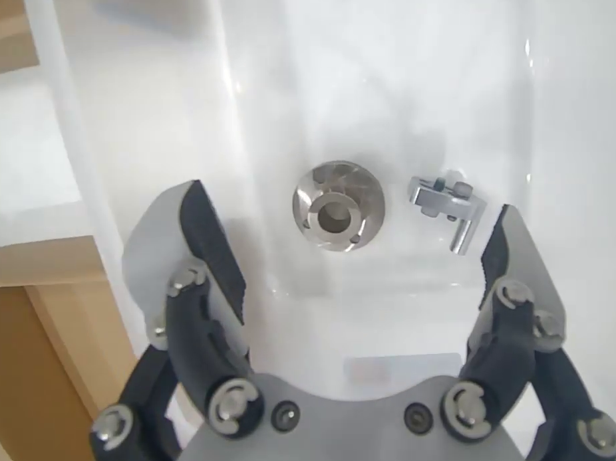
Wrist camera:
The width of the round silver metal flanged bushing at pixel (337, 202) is 51 mm.
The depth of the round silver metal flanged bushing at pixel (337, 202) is 171 mm.
